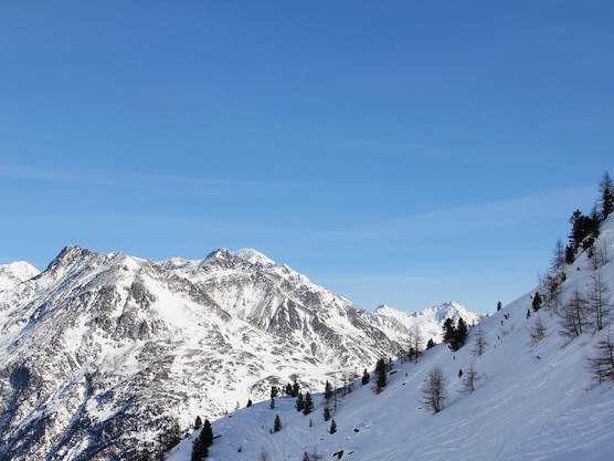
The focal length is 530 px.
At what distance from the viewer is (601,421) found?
126ft

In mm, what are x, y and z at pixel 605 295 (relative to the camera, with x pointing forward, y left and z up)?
(75726, -43269, -9413)

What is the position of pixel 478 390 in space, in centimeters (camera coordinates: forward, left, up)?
(7518, -2459, -2284)

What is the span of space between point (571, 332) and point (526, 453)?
34.1 m

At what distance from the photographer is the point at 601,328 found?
62.7 m

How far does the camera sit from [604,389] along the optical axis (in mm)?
44464

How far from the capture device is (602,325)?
63526mm

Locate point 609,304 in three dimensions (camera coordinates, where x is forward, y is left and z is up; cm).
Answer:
(6844, -3954, -966)

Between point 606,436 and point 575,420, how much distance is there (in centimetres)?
699

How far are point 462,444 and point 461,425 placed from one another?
8.33m

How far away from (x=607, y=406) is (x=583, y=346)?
2310 centimetres

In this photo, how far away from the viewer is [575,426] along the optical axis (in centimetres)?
4076

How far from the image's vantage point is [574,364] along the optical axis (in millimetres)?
57278

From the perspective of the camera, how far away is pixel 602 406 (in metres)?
41.2

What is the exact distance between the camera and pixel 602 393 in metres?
44.1

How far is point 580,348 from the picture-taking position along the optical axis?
61.7 metres
